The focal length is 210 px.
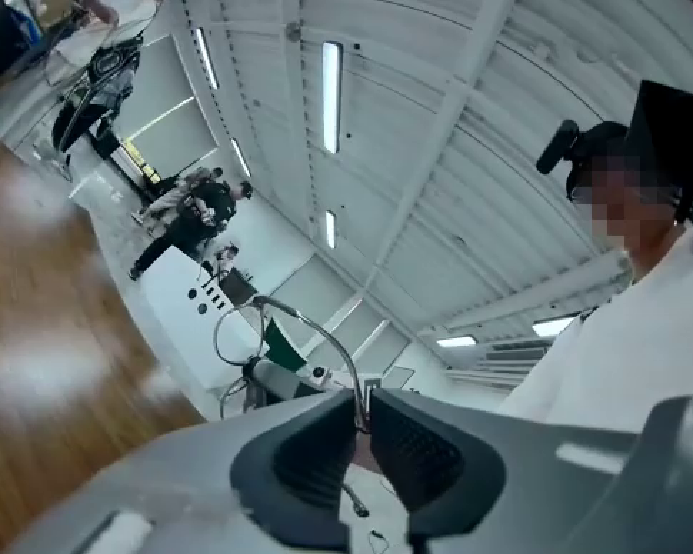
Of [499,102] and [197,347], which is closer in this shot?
[499,102]

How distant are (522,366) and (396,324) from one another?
275.3 cm

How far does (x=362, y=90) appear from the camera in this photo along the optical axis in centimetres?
174.8

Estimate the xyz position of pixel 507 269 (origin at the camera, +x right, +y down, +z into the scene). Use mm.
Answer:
(1803, -91, 2063)

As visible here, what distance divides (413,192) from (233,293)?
4.013 meters

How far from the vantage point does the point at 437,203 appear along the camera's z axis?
2.209 meters

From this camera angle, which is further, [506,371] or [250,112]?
[250,112]

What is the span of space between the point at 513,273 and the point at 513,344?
1.207 metres

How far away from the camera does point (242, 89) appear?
2.916m

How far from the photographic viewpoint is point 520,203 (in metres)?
1.488

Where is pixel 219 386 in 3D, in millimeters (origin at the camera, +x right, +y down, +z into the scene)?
(-1158, 986, 1682)

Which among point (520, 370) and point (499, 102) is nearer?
point (499, 102)

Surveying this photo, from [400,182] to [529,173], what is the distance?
1392 mm

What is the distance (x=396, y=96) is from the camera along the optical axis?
1579 mm

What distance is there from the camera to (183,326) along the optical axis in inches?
69.41

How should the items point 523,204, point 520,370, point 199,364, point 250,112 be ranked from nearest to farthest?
point 523,204
point 199,364
point 520,370
point 250,112

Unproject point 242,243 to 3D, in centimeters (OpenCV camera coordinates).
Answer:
(-239.2, -76.9, 466.6)

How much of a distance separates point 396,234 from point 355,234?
1217 millimetres

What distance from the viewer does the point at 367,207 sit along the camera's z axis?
3.186 m

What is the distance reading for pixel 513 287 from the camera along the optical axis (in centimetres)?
215.7

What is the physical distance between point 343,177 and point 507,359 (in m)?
3.680

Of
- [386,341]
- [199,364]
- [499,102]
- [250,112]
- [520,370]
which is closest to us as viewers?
[499,102]

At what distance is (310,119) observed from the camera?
253.7 cm
